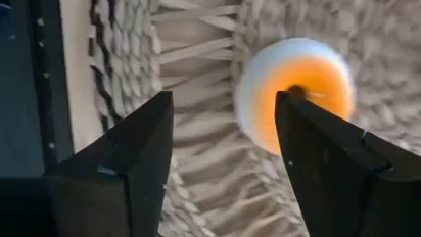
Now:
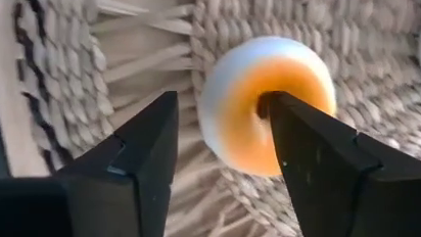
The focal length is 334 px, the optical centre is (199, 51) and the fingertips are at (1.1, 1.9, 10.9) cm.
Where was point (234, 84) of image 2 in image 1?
[266, 76]
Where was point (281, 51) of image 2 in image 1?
[310, 52]
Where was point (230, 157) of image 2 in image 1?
[259, 139]
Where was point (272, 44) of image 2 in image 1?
[303, 45]
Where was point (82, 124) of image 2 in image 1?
[135, 97]
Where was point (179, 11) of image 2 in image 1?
[226, 10]
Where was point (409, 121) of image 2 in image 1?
[419, 126]
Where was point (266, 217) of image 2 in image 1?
[282, 196]
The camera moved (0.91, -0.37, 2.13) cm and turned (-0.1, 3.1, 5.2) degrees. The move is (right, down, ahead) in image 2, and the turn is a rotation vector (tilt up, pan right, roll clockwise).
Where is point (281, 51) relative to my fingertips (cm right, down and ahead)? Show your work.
Match in image 1: (310, 52)
Lens distortion: small
With the camera's turn undone = (310, 52) rotated by (0.1, -3.1, -5.2) degrees = (290, 42)
Parallax in x = 290 - 281 = 9 px, too small to triangulate
Estimated depth ≈ 10.9 cm
Right of the camera = (x - centre x) × depth / focal length = (281 - 199) × 10.9 / 334 = 2.7 cm
Down from the camera = (y - centre y) × depth / focal length = (51 - 51) × 10.9 / 334 = 0.0 cm
Offset = (right, down, depth) - fingertips = (2.7, 0.0, 10.9) - (1.1, 1.9, 10.9) = (1.6, -1.9, 0.0) cm
Between the fingers? maybe
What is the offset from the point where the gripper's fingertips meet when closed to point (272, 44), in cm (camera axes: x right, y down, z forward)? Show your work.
Match in image 1: (303, 45)
Lens distortion: small
With the camera's turn undone = (303, 45) rotated by (0.1, -3.1, -5.2) degrees = (283, 36)
Parallax in x = 283 - 272 = 11 px
Pixels from centre = 283 - 199 = 84 px
Depth = (focal length × move right - pixels from centre × move ahead) / parallax = (334 × 0.91 - 84 × 2.13) / 11 = (303.94 - 178.92) / 11 = 125.02 / 11 = 11.4 cm
Right of the camera = (x - centre x) × depth / focal length = (272 - 199) × 11.4 / 334 = 2.5 cm
Down from the camera = (y - centre y) × depth / focal length = (44 - 51) × 11.4 / 334 = -0.2 cm
Offset = (right, down, depth) - fingertips = (2.5, -0.2, 11.4) - (1.1, 1.9, 10.9) = (1.4, -2.1, 0.5) cm
Between the fingers? maybe
